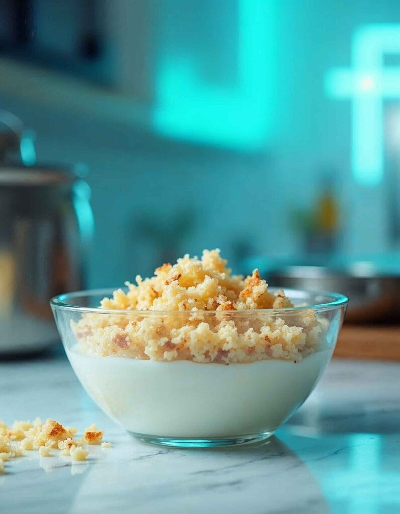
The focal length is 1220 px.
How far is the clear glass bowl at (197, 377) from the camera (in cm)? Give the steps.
Opposite edges: (49, 304), (347, 304)
Real size ≈ 13.9 cm
Size in pixels = 347 - 49 = 298 px
Distance = focal length × real size / size in pixels = 1220 × 13.9 / 298 = 56.9 cm
